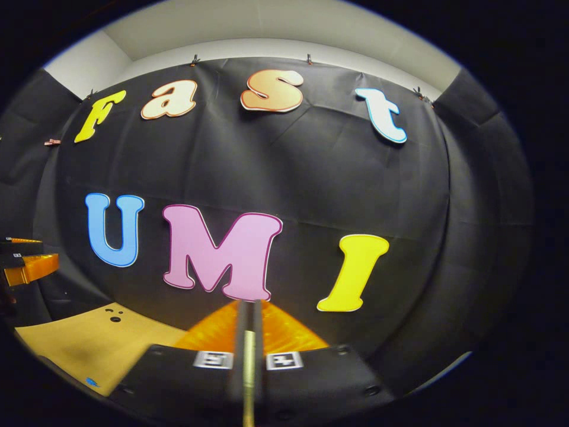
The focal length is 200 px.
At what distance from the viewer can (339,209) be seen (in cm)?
49.0

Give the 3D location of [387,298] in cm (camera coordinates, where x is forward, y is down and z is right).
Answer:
(51.2, 31.2, 36.3)

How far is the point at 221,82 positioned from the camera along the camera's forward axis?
1.636 feet

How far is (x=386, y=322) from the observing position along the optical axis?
52.7 cm

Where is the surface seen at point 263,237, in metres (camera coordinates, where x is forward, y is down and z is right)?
(0.489, 0.071, -0.054)

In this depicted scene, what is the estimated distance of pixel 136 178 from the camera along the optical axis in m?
0.45

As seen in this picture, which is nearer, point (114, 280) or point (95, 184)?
point (95, 184)

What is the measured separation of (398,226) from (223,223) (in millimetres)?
505

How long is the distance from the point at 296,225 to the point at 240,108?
432mm

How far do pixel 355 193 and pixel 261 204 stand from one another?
0.836 ft

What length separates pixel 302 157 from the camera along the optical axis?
488 millimetres

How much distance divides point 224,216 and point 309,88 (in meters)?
0.54

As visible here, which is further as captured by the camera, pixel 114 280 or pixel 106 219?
pixel 114 280

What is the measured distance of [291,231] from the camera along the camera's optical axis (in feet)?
1.61

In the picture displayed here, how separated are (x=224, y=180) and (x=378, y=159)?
1.461 feet

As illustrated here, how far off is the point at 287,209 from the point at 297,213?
0.03m

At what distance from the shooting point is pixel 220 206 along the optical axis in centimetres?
48.5

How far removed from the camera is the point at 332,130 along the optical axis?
490 millimetres

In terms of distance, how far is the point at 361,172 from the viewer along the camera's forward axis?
0.49 meters

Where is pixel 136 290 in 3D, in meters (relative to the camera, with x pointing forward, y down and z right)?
(0.505, 0.342, -0.553)
